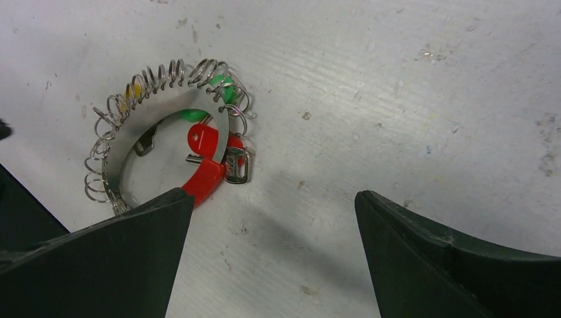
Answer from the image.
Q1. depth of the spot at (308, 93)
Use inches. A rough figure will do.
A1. It's roughly 7in from the lens.

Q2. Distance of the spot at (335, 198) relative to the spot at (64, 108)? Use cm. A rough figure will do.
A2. Just about 27cm.

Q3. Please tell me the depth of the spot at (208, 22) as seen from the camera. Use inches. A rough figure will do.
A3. 8in.

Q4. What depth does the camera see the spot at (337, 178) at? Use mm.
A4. I'd say 171mm.

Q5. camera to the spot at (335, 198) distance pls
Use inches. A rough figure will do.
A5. The camera is 7in from the spot at (335, 198).

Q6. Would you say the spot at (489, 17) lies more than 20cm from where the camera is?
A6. no

